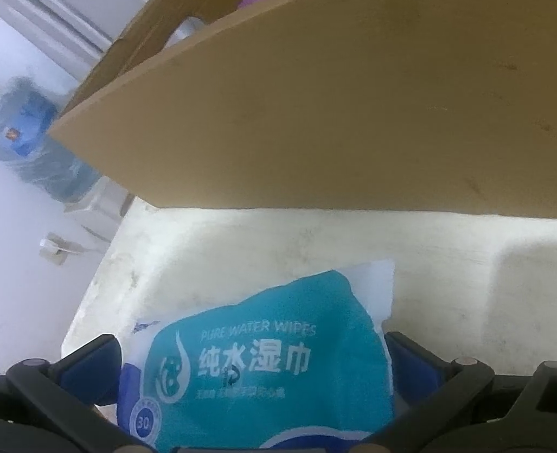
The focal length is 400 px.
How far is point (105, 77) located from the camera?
0.309 meters

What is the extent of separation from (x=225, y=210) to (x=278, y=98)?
15.2 centimetres

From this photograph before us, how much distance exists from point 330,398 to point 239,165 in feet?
0.464

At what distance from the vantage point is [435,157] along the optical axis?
147 mm

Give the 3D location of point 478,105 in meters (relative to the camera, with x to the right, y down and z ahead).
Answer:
(0.065, -0.039, 0.113)

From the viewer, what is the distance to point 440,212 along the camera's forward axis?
0.187 metres

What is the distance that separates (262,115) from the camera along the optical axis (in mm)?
161

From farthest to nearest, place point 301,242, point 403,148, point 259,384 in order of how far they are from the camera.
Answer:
1. point 301,242
2. point 403,148
3. point 259,384

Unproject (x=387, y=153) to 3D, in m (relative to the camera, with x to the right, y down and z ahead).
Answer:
(0.045, -0.030, 0.157)

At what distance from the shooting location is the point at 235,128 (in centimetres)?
17.9

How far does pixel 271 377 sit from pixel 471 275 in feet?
0.355

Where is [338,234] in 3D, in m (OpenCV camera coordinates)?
(0.034, 0.004, 0.220)

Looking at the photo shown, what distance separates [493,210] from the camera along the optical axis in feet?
0.538

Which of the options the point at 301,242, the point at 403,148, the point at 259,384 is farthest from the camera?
the point at 301,242

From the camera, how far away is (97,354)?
104 millimetres

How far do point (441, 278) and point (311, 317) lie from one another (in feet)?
0.287

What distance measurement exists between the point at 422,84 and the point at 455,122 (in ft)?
0.067

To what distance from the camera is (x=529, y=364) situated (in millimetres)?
128

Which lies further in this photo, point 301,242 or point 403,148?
point 301,242

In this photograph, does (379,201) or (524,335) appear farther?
(379,201)

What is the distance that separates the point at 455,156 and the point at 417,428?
0.112m

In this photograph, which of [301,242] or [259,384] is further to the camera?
[301,242]

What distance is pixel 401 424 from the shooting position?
0.063m
